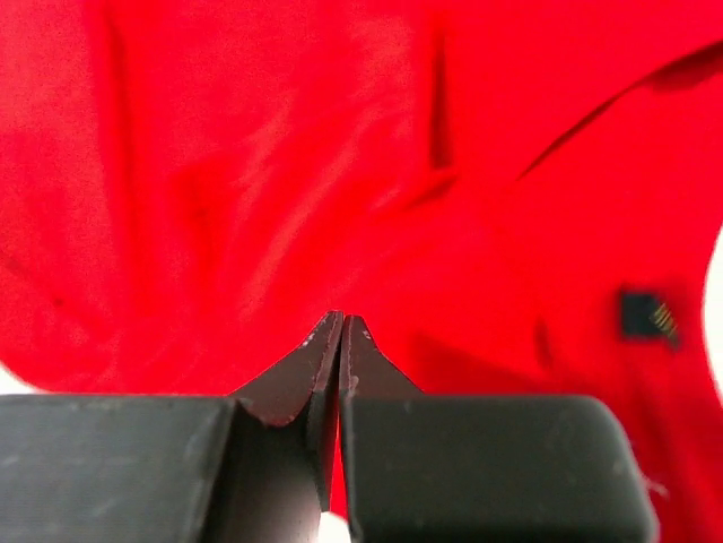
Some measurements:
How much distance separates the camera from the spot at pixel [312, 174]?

approximately 0.212 meters

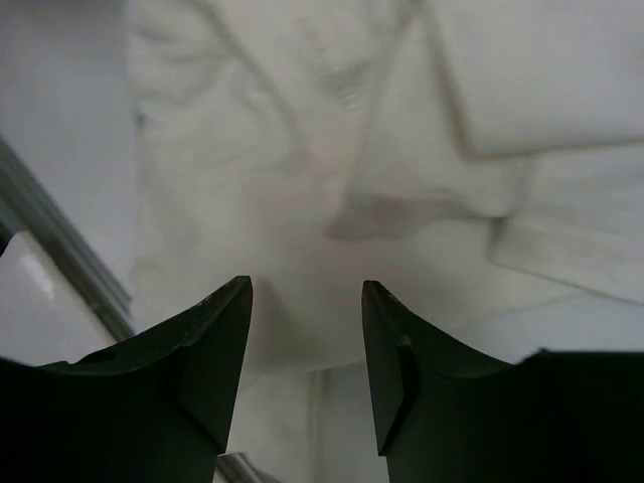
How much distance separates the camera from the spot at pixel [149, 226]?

approximately 0.219 meters

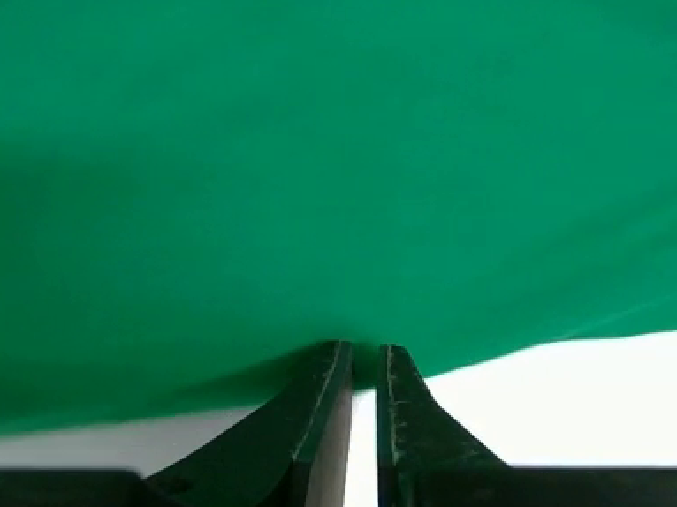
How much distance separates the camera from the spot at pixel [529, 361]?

approximately 0.183 meters

